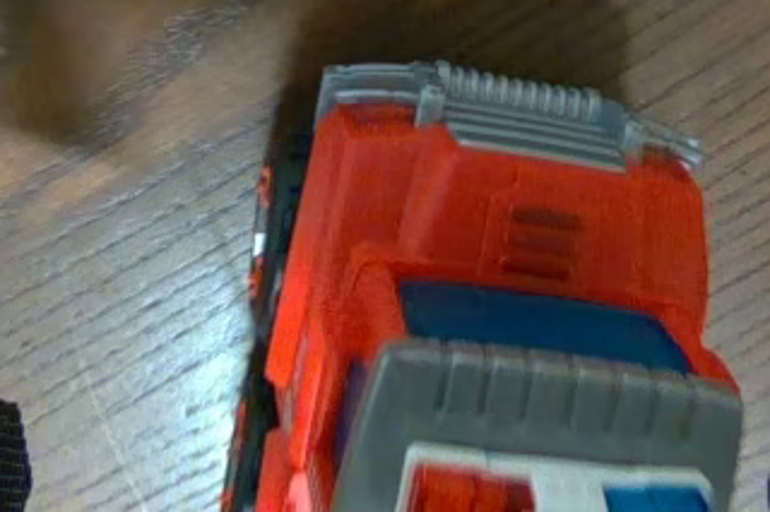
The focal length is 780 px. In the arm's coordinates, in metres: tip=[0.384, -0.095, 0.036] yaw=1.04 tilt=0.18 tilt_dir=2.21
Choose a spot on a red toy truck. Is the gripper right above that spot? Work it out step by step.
Red toy truck: at (487, 421)
Going straight down, the gripper lands at: (385, 473)
Offset right in the picture ~ 0.009 m
Offset up in the picture ~ 0.018 m
Picture right, in the arm's axes = (cos(yaw), sin(yaw)) = (cos(1.04), sin(1.04)) = (0.506, 0.862)
Picture up, in the arm's axes = (-sin(yaw), cos(yaw)) = (-0.862, 0.506)
Move = offset right * picture right + offset up * picture up = 0.009 * (0.506, 0.862) + 0.018 * (-0.862, 0.506) = (-0.011, 0.017) m
New position = tip + move = (0.384, -0.095) + (-0.011, 0.017) = (0.373, -0.078) m
Distance to move = sqrt((-0.011)**2 + 0.017**2) = 0.02025 m
Lined up (within 0.02 m)? 0.02025 >= 0.02, so no
